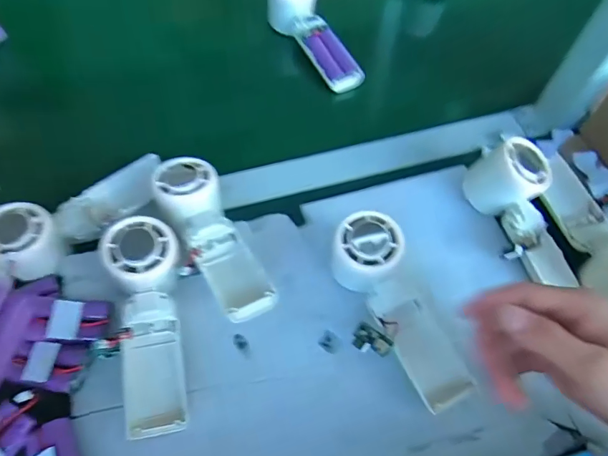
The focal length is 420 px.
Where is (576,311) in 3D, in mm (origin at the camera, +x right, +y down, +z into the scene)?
(154, 48, 237)

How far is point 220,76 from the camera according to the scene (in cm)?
97.3

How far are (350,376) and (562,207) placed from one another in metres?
0.28

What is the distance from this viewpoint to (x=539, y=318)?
241mm

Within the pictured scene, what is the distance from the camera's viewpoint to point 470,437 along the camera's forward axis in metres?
0.31

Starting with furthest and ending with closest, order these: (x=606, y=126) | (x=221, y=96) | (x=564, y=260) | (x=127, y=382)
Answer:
(x=221, y=96), (x=606, y=126), (x=564, y=260), (x=127, y=382)

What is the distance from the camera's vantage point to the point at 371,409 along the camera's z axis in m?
0.32

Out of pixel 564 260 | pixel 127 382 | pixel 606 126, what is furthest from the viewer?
pixel 606 126

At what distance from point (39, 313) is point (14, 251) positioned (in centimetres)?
5.6

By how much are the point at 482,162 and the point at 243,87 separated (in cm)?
67.5

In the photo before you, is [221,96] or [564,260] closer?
[564,260]

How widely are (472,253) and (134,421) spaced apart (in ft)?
1.05

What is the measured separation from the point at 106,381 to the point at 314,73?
1.353ft

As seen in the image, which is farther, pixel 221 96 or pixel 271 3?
pixel 221 96

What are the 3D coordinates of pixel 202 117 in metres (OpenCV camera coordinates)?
(-0.238, -0.251, 1.003)

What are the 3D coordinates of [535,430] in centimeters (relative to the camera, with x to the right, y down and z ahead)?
(17.6, 15.5, 30.6)

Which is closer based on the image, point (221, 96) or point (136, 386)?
point (136, 386)

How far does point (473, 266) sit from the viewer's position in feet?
1.27

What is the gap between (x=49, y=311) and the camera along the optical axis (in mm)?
324

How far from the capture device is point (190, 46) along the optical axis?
0.94m

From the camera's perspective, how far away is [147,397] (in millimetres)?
303

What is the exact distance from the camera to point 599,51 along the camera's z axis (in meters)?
0.41

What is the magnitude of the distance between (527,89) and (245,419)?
0.59m
